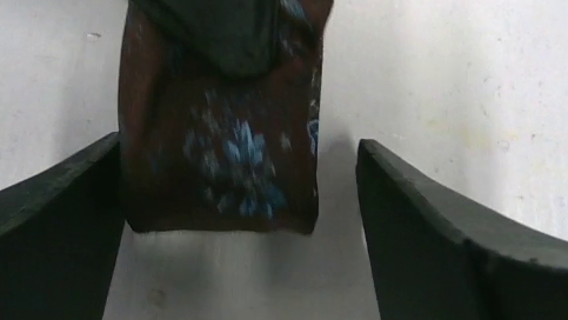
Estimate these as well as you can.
Query: Sideways distance, fingertips to the fabric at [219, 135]? I need it in millimetres. No need to be exact. Tell me briefly.
Result: Best guess: 4 mm left.
